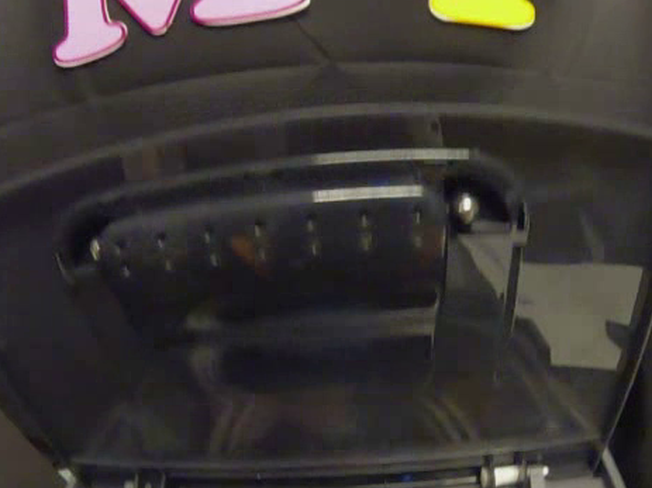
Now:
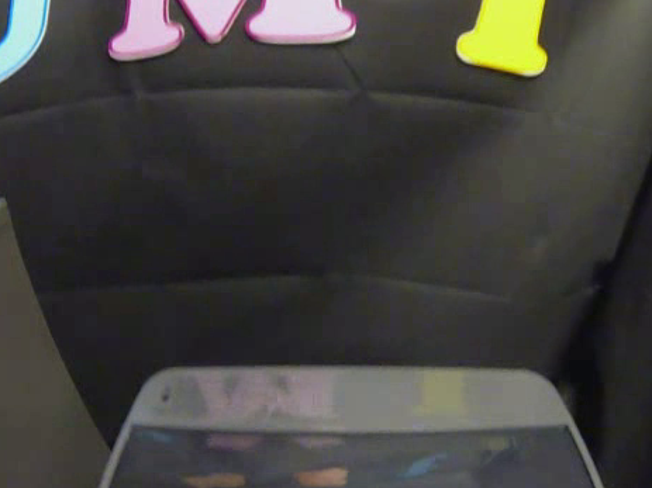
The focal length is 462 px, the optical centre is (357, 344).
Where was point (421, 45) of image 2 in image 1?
[389, 7]
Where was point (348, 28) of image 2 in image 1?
out of view
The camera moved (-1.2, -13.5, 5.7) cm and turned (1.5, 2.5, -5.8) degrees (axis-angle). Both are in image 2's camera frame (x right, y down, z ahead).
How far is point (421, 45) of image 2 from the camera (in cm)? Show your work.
Same point in image 1: (389, 7)
Lens distortion: too large to triangulate
Depth: about 43.8 cm
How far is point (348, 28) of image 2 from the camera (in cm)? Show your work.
Same point in image 1: out of view, so can't triangulate
Depth: about 41.7 cm
